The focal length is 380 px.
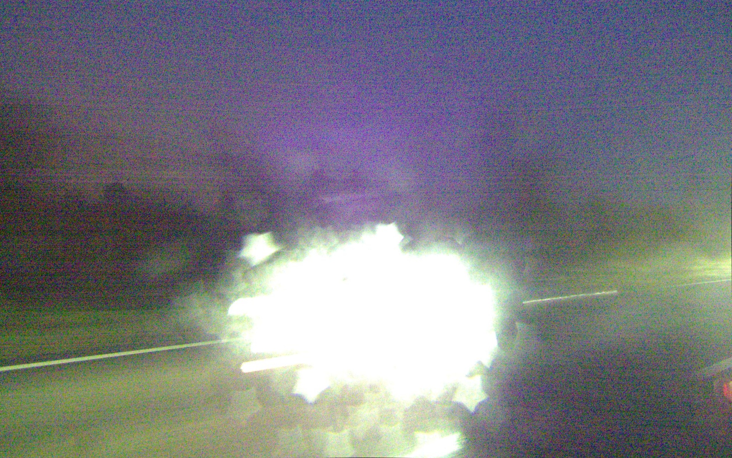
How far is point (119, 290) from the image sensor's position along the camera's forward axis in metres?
7.68

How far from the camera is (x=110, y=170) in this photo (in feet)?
26.1

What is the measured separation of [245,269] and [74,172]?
152 inches

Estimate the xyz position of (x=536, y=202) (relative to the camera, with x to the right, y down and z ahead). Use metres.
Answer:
(6.65, -1.13, 14.89)

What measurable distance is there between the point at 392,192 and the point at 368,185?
1.30 meters

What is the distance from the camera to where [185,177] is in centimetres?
939

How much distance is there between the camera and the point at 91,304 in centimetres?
725

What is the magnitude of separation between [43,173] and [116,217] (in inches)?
61.3

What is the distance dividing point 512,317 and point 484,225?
1051cm

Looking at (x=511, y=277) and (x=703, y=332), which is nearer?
(x=511, y=277)

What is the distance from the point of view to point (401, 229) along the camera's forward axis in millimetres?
11490

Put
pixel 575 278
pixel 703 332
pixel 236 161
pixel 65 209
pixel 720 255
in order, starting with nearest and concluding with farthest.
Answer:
pixel 575 278, pixel 703 332, pixel 65 209, pixel 236 161, pixel 720 255

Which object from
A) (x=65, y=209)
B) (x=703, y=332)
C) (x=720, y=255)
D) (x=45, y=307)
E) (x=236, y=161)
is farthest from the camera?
(x=720, y=255)

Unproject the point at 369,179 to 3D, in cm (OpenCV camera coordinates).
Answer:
(1, -146, 1084)

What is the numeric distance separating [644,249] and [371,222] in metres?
15.5

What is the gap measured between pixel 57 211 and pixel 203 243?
2.78 m

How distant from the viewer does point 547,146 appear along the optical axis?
51.4ft

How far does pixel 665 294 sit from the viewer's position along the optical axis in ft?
31.3

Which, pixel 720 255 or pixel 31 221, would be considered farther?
pixel 720 255

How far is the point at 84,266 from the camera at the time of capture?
7195 mm

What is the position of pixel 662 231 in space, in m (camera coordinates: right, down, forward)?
(16.87, -0.02, 21.53)

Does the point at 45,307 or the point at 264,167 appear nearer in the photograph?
the point at 45,307

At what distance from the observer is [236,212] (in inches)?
362
